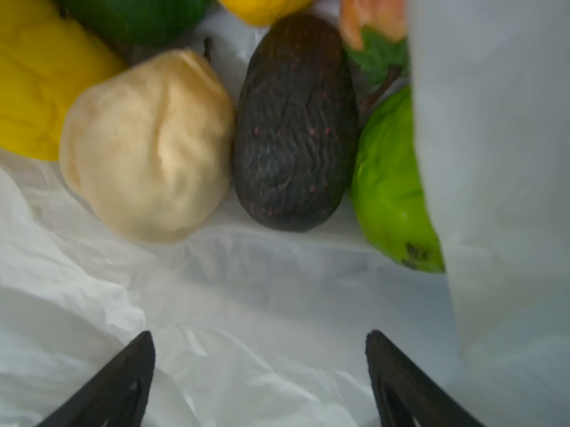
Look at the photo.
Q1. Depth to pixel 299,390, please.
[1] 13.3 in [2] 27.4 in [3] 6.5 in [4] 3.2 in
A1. 3

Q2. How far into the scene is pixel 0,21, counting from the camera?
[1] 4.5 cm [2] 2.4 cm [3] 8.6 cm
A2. 3

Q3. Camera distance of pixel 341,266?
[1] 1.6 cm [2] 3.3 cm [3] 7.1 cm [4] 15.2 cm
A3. 4

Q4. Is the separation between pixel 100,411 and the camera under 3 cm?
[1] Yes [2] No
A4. 2

